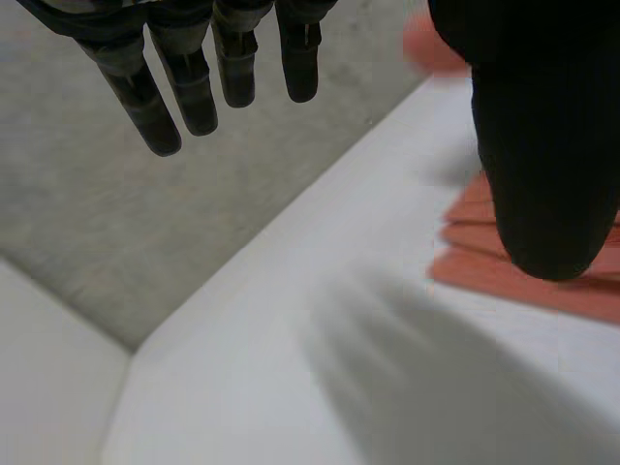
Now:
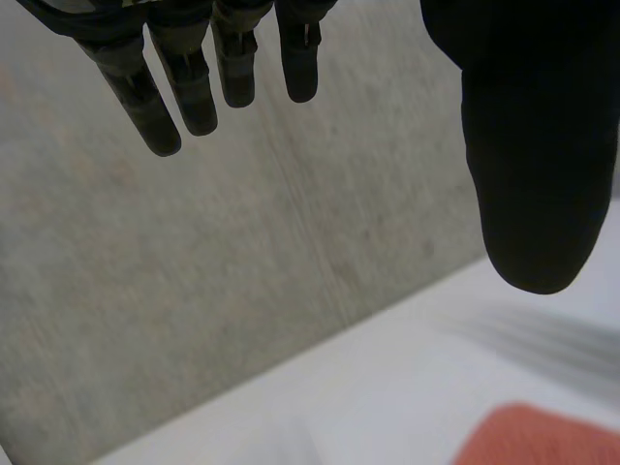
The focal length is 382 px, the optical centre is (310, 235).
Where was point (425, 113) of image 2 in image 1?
out of view
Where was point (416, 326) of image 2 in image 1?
[430, 101]
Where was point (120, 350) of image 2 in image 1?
[149, 215]
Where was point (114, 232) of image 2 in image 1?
[92, 99]
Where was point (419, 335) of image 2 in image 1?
[435, 105]
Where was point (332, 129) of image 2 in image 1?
out of view
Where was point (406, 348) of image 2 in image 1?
[423, 119]
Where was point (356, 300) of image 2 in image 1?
[363, 105]
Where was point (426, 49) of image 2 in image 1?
out of view
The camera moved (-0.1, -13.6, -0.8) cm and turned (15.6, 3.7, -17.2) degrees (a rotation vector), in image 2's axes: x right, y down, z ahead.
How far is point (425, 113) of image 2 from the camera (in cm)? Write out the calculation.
Match in image 1: out of view, so can't triangulate
Depth by eye ≈ 74.4 cm
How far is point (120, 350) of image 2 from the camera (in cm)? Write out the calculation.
Match in image 1: (149, 215)
Lens distortion: small
Without the rotation = (149, 215) rotated by (-15.6, -3.7, 17.2) degrees = (116, 267)
Parallax in y = 267 - 350 = -83 px
Pixels from centre = 267 - 235 = 32 px
Depth = (focal length * move down - pixels from centre * move ahead) / parallax = (382 * (-13.6) - 32 * (-0.8)) / (-83) = (-5195.2 - (-25.6)) / (-83) = -5169.6 / (-83) = 62.3 cm
